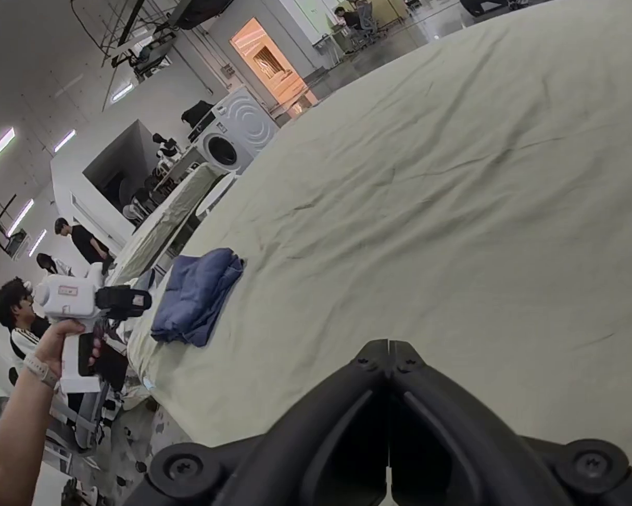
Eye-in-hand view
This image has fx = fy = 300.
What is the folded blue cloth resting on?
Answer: The pale green sheet
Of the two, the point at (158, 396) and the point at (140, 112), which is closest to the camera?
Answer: The point at (158, 396).
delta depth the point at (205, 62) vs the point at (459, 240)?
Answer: 636.8 cm.
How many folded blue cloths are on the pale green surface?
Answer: There is one folded blue cloth.
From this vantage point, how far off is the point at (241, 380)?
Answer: 32.3 cm.
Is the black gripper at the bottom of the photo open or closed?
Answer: Nearly fully closed
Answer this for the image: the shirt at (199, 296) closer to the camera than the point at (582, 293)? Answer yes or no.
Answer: No.
